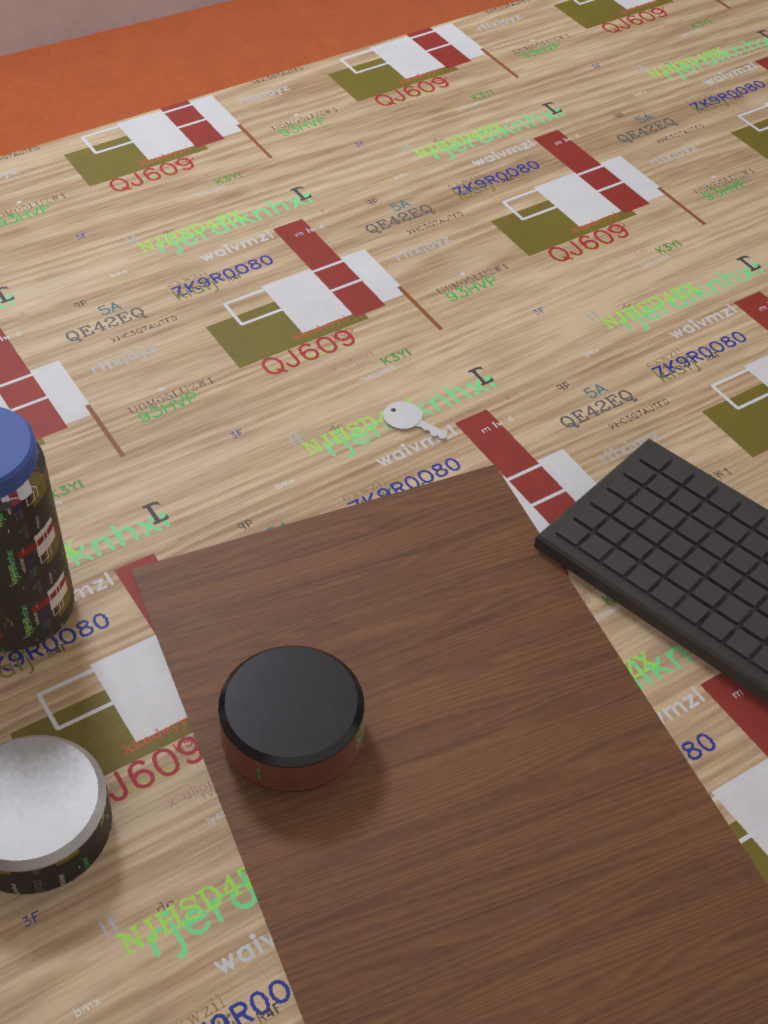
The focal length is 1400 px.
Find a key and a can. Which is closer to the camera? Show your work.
Key: at (409, 419), depth ≈ 101.7 cm
Can: at (291, 718), depth ≈ 80.0 cm
Depths: 80.0 < 101.7
Answer: can
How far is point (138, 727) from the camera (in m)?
0.84
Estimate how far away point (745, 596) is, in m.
0.89
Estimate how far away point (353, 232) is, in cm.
117.1
